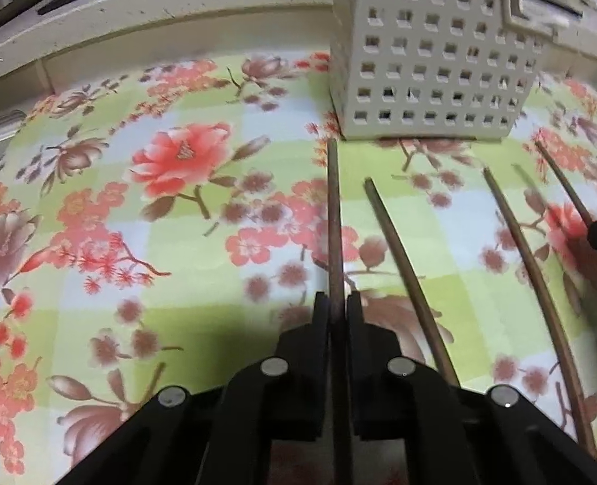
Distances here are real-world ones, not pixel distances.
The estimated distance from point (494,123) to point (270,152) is 17 cm.
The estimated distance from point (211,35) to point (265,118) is 14 cm.
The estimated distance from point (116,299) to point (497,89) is 28 cm.
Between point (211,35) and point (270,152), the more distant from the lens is point (211,35).
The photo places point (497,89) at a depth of 18 cm.
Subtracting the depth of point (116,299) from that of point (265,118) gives 8 cm.
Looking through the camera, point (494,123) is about 21 cm away.
